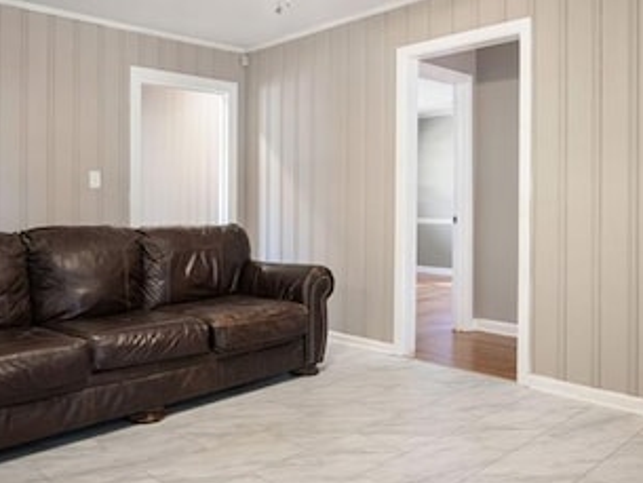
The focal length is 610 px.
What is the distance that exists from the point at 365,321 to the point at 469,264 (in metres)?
1.32

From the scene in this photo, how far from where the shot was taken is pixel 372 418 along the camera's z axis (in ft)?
10.5

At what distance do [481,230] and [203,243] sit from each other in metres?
2.66

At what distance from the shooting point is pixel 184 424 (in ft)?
10.2

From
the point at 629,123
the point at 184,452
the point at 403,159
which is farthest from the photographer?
the point at 403,159

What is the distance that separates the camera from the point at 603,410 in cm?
338

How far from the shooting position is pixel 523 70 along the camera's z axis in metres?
3.71

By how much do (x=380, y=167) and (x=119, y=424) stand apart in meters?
2.54

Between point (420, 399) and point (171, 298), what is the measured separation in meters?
1.62

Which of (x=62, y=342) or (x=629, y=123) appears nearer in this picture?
(x=62, y=342)

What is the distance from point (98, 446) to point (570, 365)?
256 cm

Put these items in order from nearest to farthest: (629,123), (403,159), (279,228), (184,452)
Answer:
(184,452) → (629,123) → (403,159) → (279,228)

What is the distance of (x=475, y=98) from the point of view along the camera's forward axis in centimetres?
554

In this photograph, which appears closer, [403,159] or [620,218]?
[620,218]

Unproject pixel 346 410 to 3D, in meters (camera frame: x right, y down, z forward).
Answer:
(0.13, 0.90, 3.35)

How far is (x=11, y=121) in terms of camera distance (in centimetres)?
427

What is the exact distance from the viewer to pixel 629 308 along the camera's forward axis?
3.35m

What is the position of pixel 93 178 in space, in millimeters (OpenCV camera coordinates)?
(-1788, -502, 4717)

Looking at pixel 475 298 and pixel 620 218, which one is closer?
pixel 620 218

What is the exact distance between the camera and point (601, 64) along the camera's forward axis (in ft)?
11.1

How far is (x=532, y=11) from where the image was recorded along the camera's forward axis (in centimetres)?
364

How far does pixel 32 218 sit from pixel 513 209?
3.88 metres

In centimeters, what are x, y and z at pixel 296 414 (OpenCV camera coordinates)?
(-14, 90, 327)
